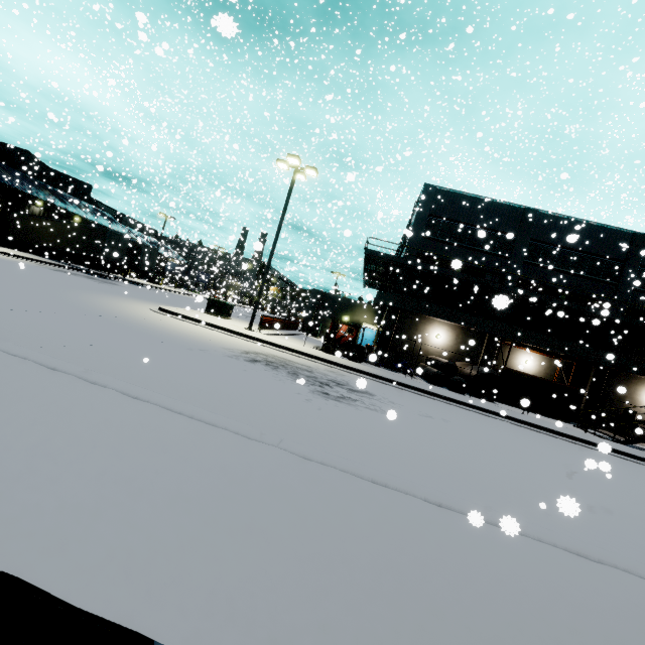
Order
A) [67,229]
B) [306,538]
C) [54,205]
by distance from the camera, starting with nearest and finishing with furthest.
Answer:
[306,538], [67,229], [54,205]

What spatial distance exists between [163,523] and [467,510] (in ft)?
10.7

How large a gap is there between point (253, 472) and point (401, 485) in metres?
1.82

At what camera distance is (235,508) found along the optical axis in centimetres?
264

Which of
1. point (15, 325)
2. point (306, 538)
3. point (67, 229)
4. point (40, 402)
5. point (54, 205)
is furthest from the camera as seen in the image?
point (54, 205)

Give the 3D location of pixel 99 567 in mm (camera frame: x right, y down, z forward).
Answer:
(-1244, 1368, 1798)

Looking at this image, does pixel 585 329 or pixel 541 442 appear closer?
pixel 541 442

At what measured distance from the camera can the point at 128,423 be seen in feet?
11.5

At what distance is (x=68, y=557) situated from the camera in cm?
180

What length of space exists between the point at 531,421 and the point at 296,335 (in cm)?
1922

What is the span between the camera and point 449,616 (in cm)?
219

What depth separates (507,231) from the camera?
25688mm

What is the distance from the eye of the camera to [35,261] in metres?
25.6

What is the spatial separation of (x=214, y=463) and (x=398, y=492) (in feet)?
7.00

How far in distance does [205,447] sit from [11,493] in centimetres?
158

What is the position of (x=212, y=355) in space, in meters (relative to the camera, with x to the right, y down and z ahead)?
(-3.38, 1.00, 9.88)

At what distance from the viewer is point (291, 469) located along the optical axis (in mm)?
3590

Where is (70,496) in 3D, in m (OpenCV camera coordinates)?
(-1.76, 1.21, 2.25)

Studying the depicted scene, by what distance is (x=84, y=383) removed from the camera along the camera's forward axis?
4250 millimetres

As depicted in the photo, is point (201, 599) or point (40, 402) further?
point (40, 402)

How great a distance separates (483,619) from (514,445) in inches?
353

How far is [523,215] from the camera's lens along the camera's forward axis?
25.4 meters

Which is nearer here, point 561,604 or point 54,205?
point 561,604
